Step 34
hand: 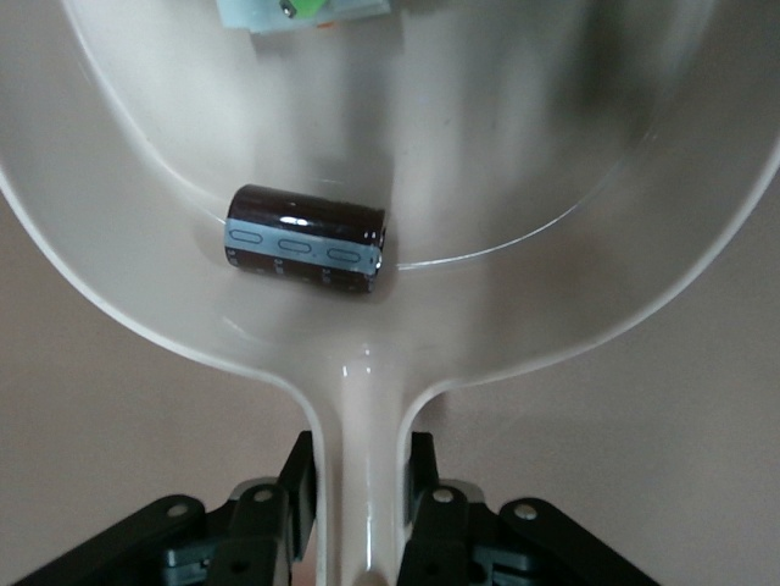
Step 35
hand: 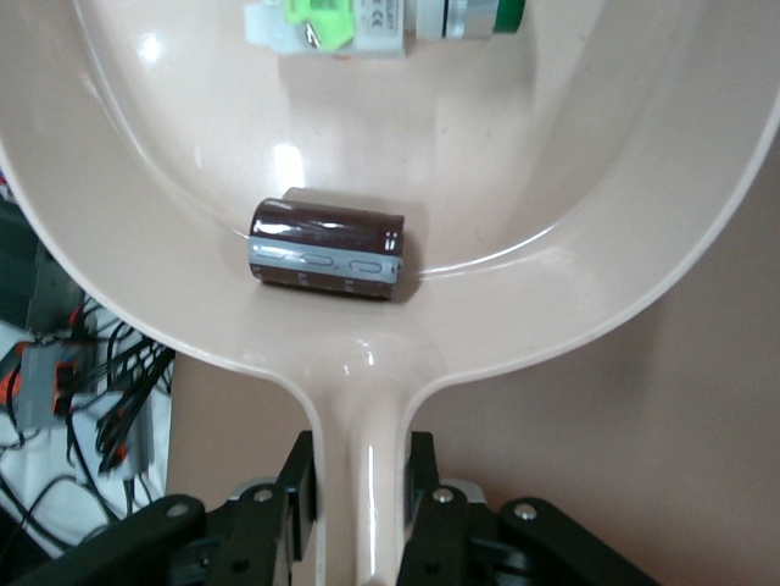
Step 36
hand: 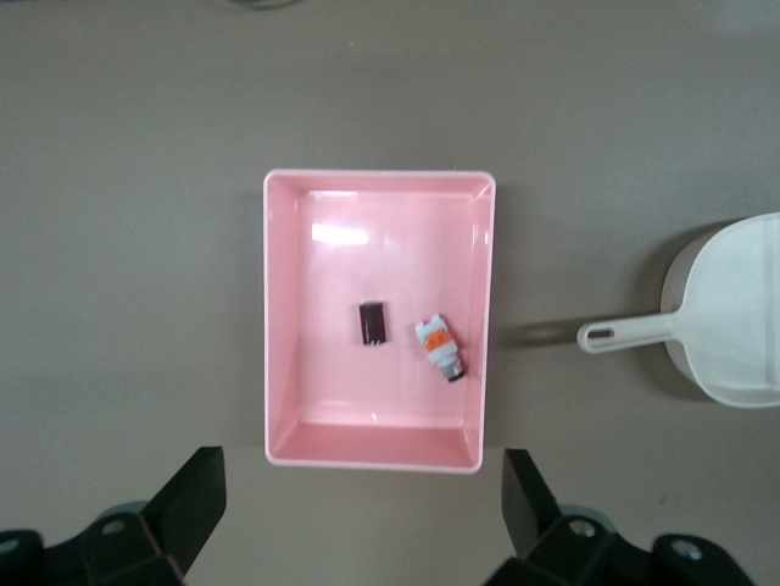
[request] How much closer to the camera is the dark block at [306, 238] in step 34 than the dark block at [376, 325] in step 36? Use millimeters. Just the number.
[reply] 436
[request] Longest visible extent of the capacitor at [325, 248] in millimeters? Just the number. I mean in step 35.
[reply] 51
